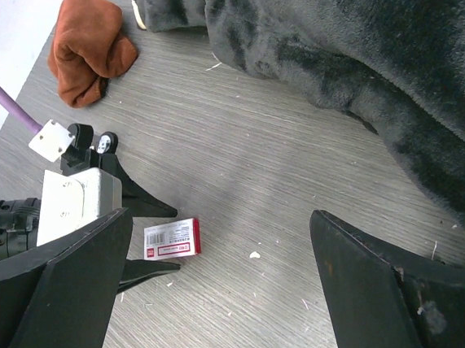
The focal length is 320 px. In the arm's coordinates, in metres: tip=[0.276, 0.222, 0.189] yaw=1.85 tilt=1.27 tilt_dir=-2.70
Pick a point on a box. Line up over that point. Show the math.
Box: pixel (173, 238)
Where the gripper would land: (307, 255)
Offset right in the picture ≈ -0.150 m
Offset up in the picture ≈ 0.027 m
Picture right, in the arm's axes = (cos(yaw), sin(yaw)) = (cos(1.85), sin(1.85)) = (-0.276, 0.961)
Picture up, in the arm's axes = (-sin(yaw), cos(yaw)) = (-0.961, -0.276)
Move = offset right × picture right + offset up × picture up = -0.150 × (-0.276, 0.961) + 0.027 × (-0.961, -0.276) = (0.015, -0.152) m
Target = tip + move = (0.276, 0.222) + (0.015, -0.152) = (0.291, 0.070) m
Distance to move = √(0.015² + (-0.152)²) = 0.153 m
Already lined up (within 0.02 m)? 0.153 ≥ 0.02, so no
